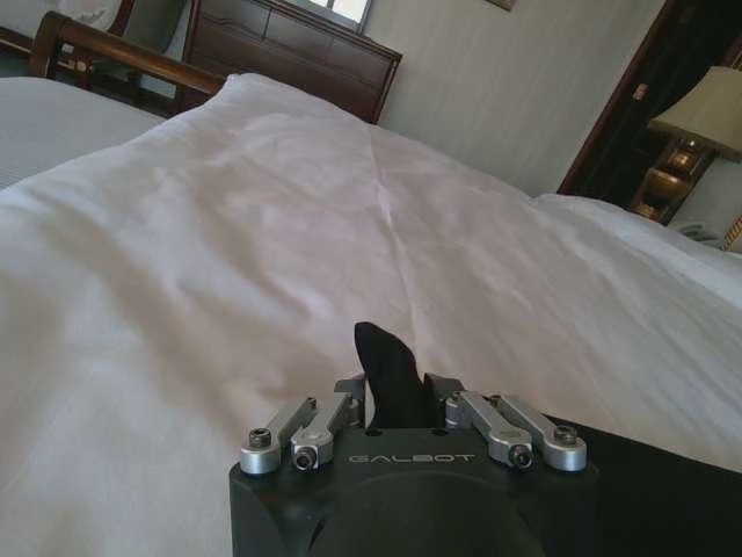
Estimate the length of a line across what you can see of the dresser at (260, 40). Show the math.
Physical size: about 113.7 cm
Endpoints: (191, 18), (390, 82)
Apparent size = sqrt((390 - 191)^2 + (82 - 18)^2) = 209 px
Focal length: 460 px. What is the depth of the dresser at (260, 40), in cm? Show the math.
Depth = focal length * physical size / apparent size = 460 * 113.7 / 209 = 250.2 cm
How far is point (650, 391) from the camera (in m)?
0.411
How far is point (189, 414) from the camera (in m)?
0.185
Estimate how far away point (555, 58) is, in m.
3.121
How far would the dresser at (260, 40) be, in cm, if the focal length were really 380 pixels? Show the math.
Depth = focal length * physical size / apparent size = 380 * 113.7 / 209 = 206.7 cm
